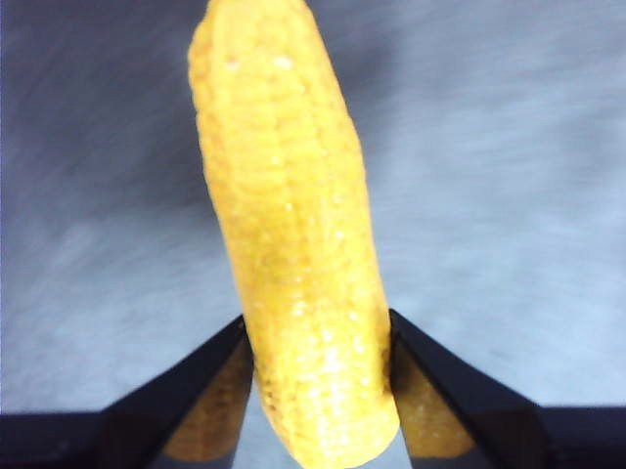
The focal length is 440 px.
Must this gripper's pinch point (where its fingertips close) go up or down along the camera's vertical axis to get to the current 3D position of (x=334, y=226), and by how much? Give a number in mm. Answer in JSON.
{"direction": "up", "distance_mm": 29}

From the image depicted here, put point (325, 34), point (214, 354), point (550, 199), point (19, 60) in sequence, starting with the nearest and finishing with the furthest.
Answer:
point (214, 354), point (19, 60), point (325, 34), point (550, 199)

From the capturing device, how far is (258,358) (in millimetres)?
114

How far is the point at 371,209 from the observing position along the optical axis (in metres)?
0.184

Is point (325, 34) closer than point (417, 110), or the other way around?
point (325, 34)

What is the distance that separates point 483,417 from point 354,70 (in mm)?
126

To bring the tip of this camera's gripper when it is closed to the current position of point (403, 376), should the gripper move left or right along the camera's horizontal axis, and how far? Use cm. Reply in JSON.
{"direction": "right", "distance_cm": 2.1}

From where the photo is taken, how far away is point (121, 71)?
5.39 inches

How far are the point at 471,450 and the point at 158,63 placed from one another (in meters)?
0.135

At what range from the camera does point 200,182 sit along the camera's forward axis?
0.156m

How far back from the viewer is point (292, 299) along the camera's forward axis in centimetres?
10.7

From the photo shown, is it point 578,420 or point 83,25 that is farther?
point 83,25

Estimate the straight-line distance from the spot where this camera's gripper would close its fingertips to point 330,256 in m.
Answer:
0.035

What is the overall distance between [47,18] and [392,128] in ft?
0.393

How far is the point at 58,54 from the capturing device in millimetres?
130

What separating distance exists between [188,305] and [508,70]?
6.38 inches

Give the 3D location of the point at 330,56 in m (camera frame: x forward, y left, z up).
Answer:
(0.160, -0.003, 0.064)

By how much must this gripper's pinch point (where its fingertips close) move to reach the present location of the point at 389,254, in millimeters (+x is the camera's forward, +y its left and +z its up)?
(62, -31, 18)

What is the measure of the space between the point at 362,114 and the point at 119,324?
11.9 cm

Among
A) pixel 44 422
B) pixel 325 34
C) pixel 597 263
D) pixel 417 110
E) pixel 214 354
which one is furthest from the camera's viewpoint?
pixel 597 263

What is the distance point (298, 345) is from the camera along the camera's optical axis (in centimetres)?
11.0

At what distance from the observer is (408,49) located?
0.170 m

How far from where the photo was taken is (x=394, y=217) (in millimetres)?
190

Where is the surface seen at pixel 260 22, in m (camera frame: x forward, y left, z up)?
(0.095, 0.013, 0.045)

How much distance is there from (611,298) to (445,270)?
126mm

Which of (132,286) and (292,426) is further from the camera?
(132,286)

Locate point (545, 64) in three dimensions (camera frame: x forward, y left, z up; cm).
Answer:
(19.4, -9.8, 7.4)
